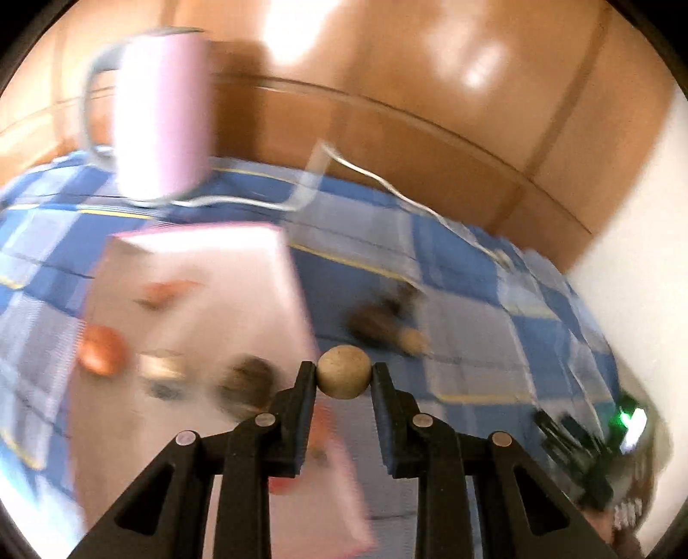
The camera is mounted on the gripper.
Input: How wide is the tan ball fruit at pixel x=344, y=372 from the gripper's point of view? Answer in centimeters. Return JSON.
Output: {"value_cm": 2.4}
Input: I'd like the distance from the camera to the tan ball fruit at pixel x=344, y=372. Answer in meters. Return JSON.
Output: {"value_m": 0.107}
